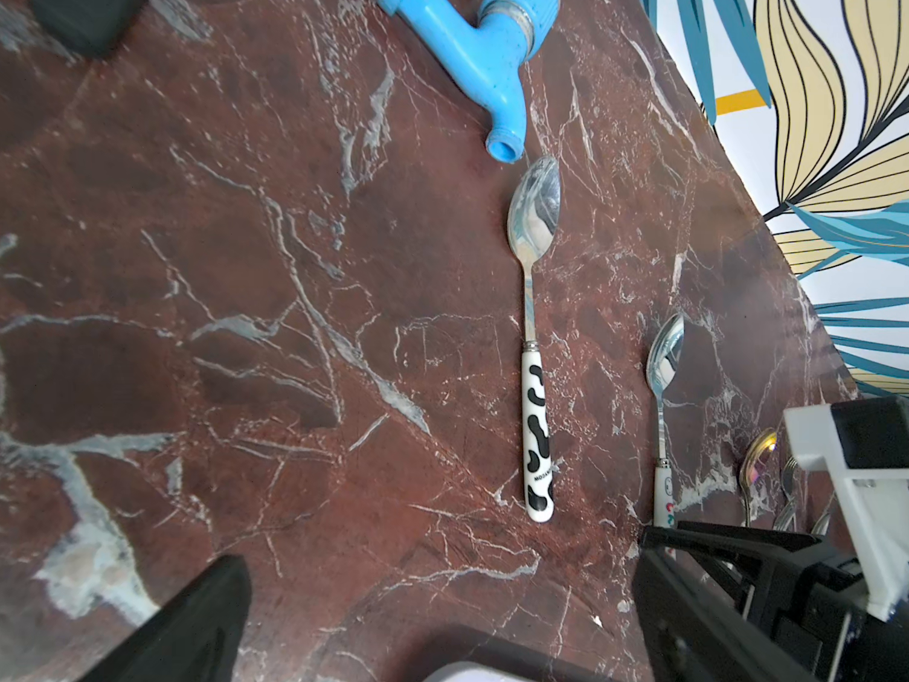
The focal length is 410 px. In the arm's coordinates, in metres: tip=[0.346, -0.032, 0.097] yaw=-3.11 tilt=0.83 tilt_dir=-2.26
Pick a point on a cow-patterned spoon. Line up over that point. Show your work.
Cow-patterned spoon: pixel (537, 430)
Going straight down, the gripper lands at: (320, 498)
Error right in the image ~ 0.109 m
Error up in the image ~ 0.020 m
Image right, in the arm's axes = (cos(yaw), sin(yaw)) = (cos(-3.11), sin(-3.11)) = (-1.000, -0.032)
Image up, in the arm's axes = (-sin(yaw), cos(yaw)) = (0.032, -1.000)
Move = error right * image right + error up * image up = 0.109 * (-1.000, -0.032) + 0.020 * (0.032, -1.000) = (-0.108, -0.023) m
New position = tip + move = (0.346, -0.032) + (-0.108, -0.023) = (0.238, -0.055) m
Length of the move = sqrt((-0.108)**2 + (-0.023)**2) = 0.110 m
Lined up to begin with (within 0.02 m)? 0.110 >= 0.02, so no
